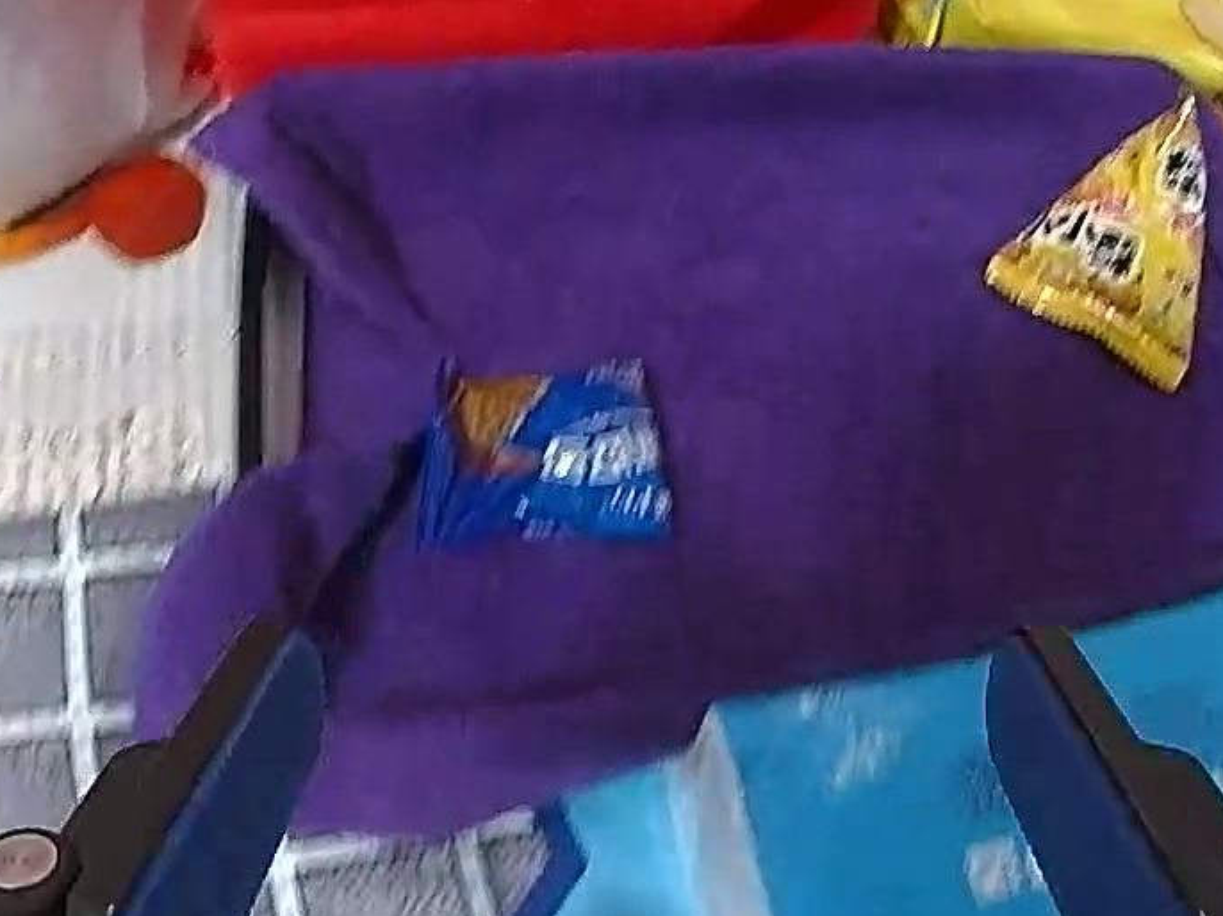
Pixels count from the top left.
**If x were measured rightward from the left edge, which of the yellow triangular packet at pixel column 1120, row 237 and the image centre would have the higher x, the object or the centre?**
the object

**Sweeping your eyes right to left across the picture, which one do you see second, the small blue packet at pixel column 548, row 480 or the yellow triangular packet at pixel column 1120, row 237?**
the small blue packet

